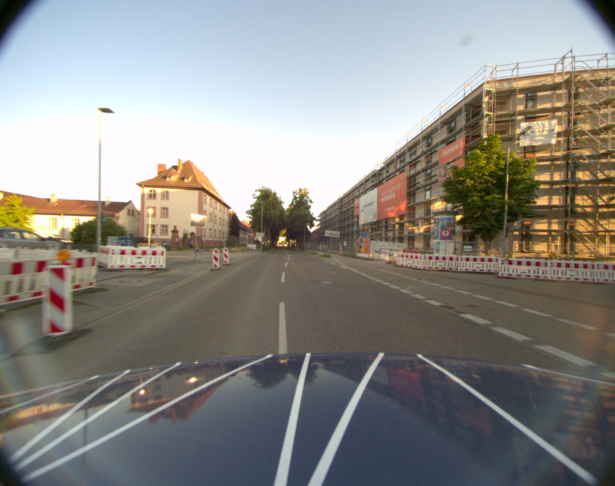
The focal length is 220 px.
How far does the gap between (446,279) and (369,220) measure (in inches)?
1251

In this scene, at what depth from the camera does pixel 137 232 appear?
44.8 m

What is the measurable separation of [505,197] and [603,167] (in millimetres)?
11782

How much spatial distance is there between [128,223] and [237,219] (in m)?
38.1

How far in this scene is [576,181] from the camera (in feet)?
56.2

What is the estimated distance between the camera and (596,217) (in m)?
17.9

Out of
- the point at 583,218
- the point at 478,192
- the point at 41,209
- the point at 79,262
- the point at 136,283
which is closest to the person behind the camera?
the point at 79,262

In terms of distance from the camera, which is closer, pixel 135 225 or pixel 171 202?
pixel 171 202

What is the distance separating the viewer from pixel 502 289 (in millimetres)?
8997

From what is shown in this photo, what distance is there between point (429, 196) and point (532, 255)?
38.4 feet

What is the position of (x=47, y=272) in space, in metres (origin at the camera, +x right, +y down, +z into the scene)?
(-6.02, 0.62, 4.98)

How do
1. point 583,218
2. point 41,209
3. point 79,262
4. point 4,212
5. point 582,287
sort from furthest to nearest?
point 41,209, point 4,212, point 583,218, point 582,287, point 79,262

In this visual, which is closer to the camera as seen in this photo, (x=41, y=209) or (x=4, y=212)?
(x=4, y=212)

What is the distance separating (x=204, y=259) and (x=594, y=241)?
33266 millimetres

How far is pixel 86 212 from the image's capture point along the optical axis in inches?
1544

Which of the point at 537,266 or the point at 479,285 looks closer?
the point at 479,285

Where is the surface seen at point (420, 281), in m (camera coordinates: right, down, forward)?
(5.35, 1.73, 10.38)

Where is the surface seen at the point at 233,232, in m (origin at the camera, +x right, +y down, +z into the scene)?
(-26.96, -4.49, 77.00)

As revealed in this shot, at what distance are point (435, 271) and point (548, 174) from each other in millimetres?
15008

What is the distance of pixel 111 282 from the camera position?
26.7 ft

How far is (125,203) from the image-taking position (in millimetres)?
42455

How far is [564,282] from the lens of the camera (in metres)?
12.1

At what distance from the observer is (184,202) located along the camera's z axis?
4096 centimetres
